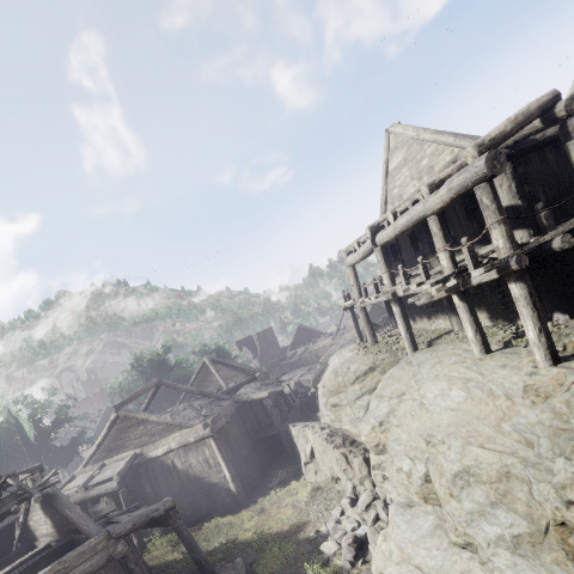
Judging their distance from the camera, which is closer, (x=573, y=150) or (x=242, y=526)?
(x=573, y=150)

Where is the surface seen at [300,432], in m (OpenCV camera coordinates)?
(0.70, 8.18, 20.70)

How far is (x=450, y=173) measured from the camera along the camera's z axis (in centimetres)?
1195

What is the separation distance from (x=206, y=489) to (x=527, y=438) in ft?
55.2

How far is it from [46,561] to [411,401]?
13.0m

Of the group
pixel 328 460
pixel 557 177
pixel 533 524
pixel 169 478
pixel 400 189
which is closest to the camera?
pixel 533 524

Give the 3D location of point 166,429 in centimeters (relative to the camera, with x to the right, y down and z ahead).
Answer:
(-677, 806, 2025)

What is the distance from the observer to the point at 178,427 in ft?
66.2

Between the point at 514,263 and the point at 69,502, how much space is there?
15.3 metres

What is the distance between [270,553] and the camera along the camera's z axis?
1234 cm

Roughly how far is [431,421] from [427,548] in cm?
307

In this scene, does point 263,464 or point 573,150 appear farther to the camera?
point 263,464

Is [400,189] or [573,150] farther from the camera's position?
[400,189]

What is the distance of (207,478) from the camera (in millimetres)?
19566

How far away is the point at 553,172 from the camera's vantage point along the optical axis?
11845mm

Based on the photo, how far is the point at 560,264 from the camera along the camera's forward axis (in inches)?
445

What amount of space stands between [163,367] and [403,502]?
36.5 meters

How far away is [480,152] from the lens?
31.1 feet

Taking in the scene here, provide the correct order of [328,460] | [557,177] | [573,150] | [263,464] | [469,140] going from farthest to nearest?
[263,464] > [328,460] > [469,140] > [557,177] > [573,150]

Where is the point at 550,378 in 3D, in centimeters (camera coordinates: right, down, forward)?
(556, 200, 842)

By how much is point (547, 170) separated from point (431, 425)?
7952 mm

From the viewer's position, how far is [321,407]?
2166 cm

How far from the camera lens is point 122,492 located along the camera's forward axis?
18.1 metres
